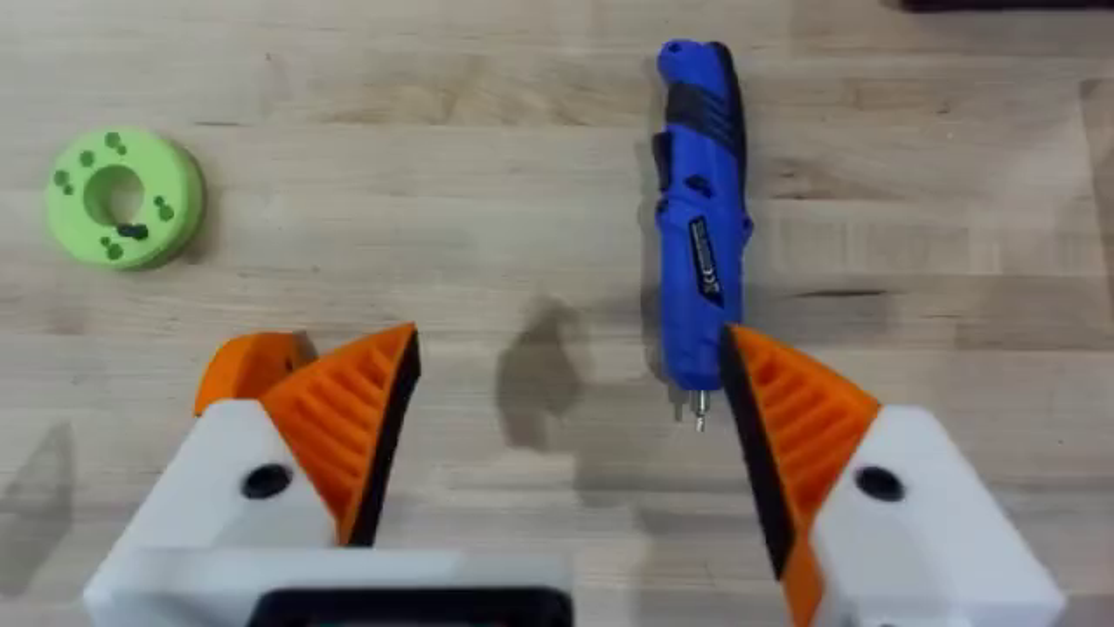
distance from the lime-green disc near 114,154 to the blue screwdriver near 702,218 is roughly 36 centimetres
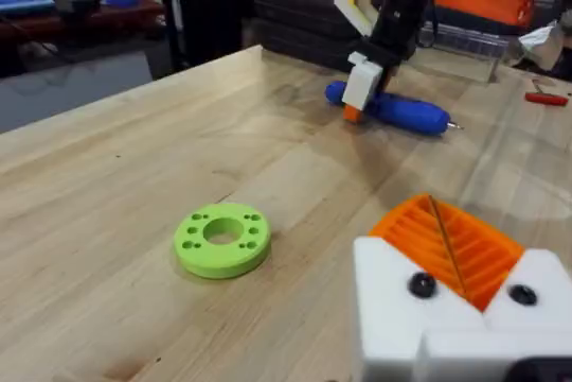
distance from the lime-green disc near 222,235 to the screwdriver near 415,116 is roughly 34 centimetres
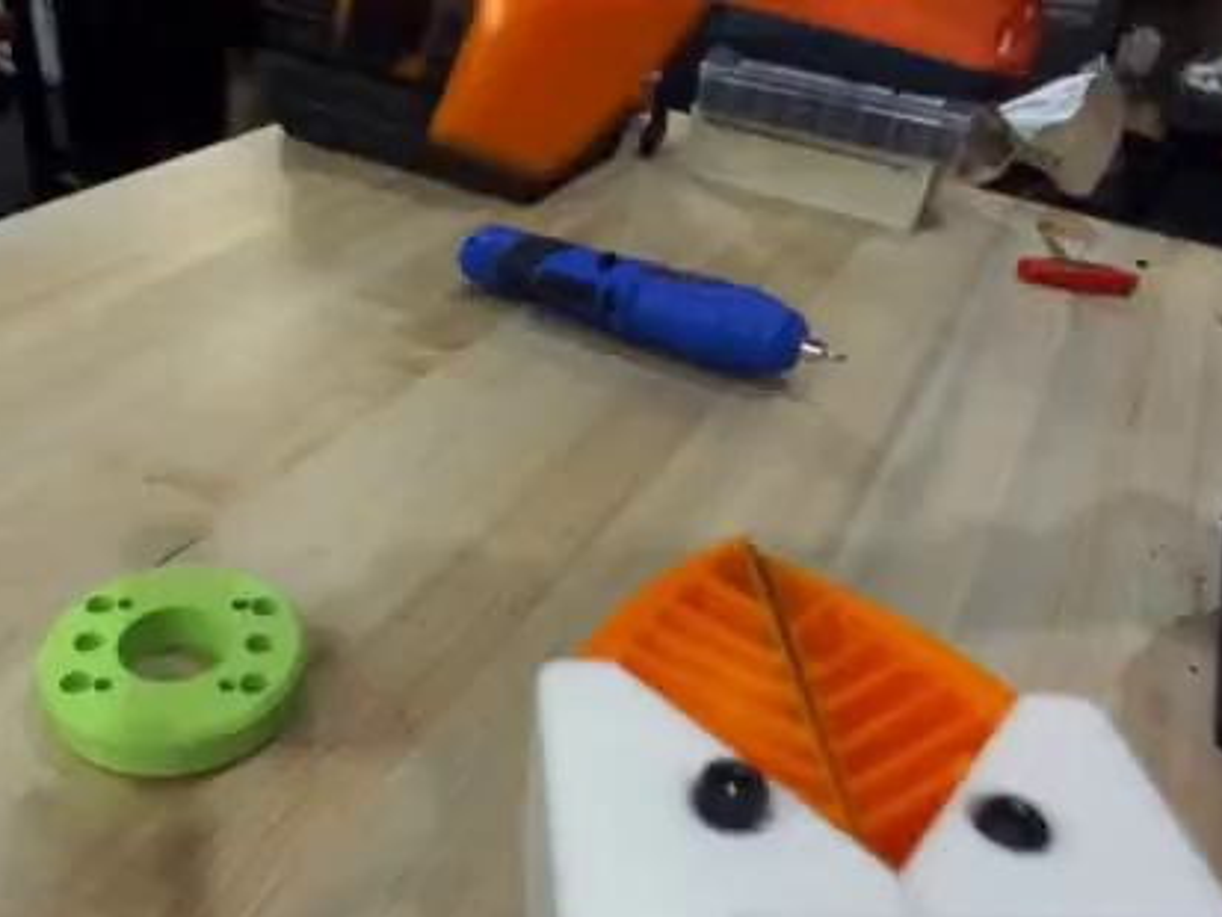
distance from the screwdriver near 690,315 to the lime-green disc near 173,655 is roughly 34 centimetres
